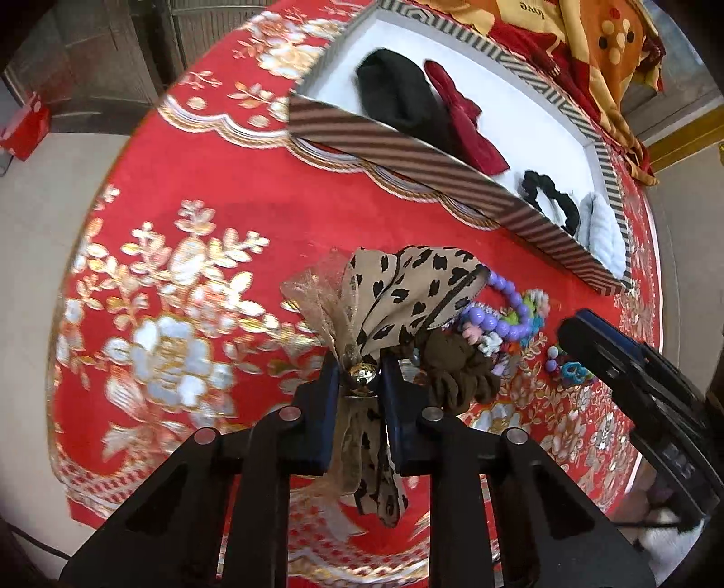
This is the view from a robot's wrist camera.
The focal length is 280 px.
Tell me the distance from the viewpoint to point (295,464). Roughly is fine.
6 cm
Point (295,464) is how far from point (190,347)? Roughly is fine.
9 cm
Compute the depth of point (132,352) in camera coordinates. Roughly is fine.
11 cm
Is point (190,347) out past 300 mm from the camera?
no
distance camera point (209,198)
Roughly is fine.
13 cm
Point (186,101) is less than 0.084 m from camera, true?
no
